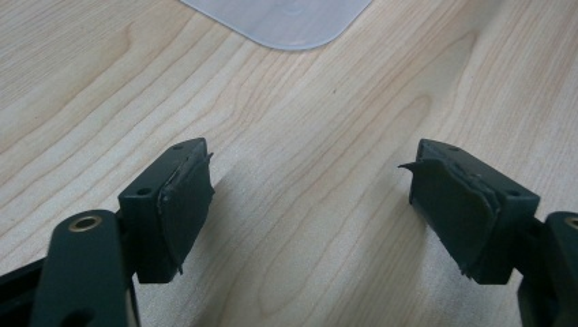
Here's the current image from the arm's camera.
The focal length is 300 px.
Would you say the surface at (496, 164) lies more than 30 cm from where the camera is? Reply YES or NO. NO.
Range to the surface at (198, 220)? 8.6 cm.
How far into the scene is the surface at (495, 141), counting from the camera? 11.4 cm.
Nearer to camera: the surface at (131, 82), or the surface at (514, 281)? The surface at (514, 281).
Camera distance of the surface at (94, 64)? 13.0 cm.
Report the depth value at the surface at (496, 126). 11.7 cm.
